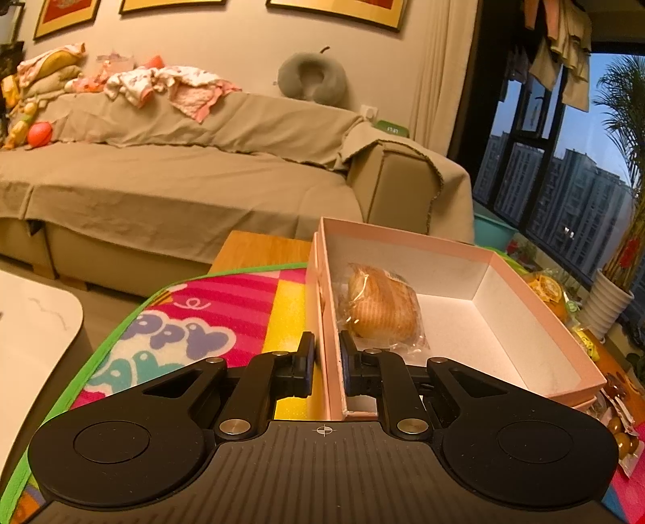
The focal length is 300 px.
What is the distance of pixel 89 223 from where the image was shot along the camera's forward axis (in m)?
0.712

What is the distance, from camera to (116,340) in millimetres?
169

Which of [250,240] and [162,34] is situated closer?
[250,240]

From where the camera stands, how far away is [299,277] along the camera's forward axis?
0.300 m

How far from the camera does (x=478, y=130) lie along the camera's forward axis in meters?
1.041

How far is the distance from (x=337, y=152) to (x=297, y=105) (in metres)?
0.279

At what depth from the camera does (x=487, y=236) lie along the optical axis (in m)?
1.321

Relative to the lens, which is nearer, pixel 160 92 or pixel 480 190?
pixel 160 92

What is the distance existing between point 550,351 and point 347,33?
1.593m

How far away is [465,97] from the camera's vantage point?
0.922 metres

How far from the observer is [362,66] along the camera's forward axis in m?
1.272

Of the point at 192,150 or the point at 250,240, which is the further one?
the point at 192,150

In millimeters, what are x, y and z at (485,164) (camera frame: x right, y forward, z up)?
(2088, 3330, 1306)

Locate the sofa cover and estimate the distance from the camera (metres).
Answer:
[182, 181], 0.760 metres

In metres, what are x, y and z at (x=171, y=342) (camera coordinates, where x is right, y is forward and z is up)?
(-0.103, 0.182, -0.052)

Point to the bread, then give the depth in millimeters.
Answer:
(383, 308), 212 millimeters

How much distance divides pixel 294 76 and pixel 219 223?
0.920 meters

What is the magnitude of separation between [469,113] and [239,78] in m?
1.089

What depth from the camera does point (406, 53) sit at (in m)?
1.235

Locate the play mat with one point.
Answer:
(194, 323)
